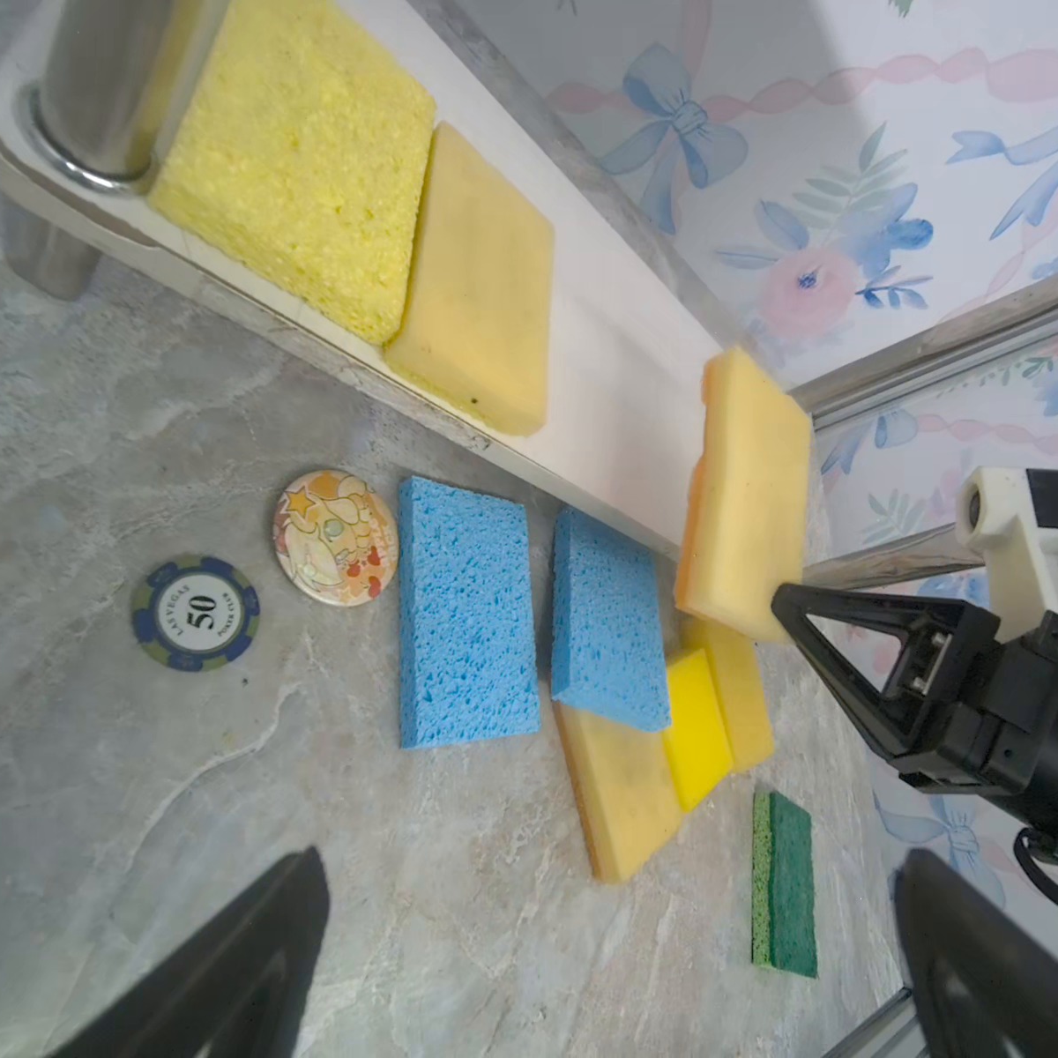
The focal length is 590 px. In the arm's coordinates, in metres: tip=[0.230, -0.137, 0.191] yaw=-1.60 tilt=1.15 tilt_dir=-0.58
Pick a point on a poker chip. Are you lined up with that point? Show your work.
Poker chip: at (196, 611)
Spot straight below the gripper: (193, 864)
Offset right in the image ≈ -0.020 m
Offset up in the image ≈ 0.078 m
Image right, in the arm's axes = (cos(yaw), sin(yaw)) = (cos(-1.60), sin(-1.60)) = (-0.029, -1.000)
Image up, in the arm's axes = (-sin(yaw), cos(yaw)) = (1.000, -0.029)
Move = offset right * image right + offset up * image up = -0.020 * (-0.029, -1.000) + 0.078 * (1.000, -0.029) = (0.079, 0.018) m
New position = tip + move = (0.230, -0.137) + (0.079, 0.018) = (0.309, -0.119) m
Length of the move = sqrt(0.079^2 + 0.018^2) = 0.081 m
Lined up (within 0.02 m)? 0.081 >= 0.02, so no
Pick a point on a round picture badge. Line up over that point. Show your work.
Round picture badge: at (334, 539)
Spot straight below the gripper: (193, 864)
Offset right in the image ≈ 0.022 m
Offset up in the image ≈ 0.119 m
Image right, in the arm's axes = (cos(yaw), sin(yaw)) = (cos(-1.60), sin(-1.60)) = (-0.029, -1.000)
Image up, in the arm's axes = (-sin(yaw), cos(yaw)) = (1.000, -0.029)
Move = offset right * image right + offset up * image up = 0.022 * (-0.029, -1.000) + 0.119 * (1.000, -0.029) = (0.118, -0.025) m
New position = tip + move = (0.230, -0.137) + (0.118, -0.025) = (0.348, -0.162) m
Length of the move = sqrt(0.118^2 + (-0.025)^2) = 0.121 m
Lined up to begin with (within 0.02 m)? 0.121 >= 0.02, so no
